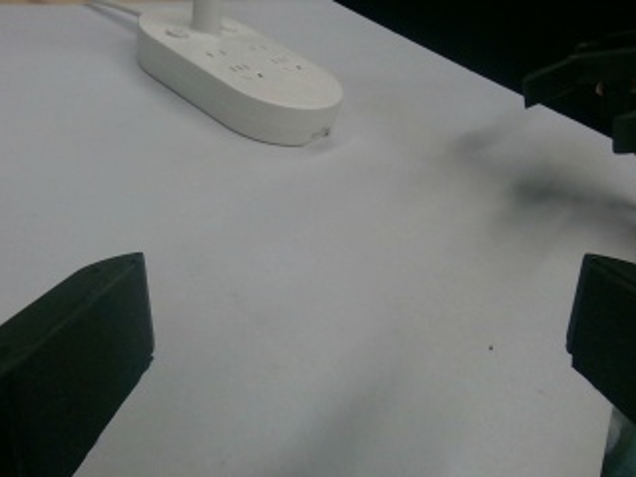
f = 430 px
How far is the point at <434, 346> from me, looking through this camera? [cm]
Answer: 20.5
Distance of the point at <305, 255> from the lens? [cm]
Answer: 22.8
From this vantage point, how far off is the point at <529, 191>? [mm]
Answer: 355
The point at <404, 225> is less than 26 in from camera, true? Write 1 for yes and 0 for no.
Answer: 1
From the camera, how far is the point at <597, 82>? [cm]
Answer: 30.3
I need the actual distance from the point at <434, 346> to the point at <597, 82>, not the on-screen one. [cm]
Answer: 23.7
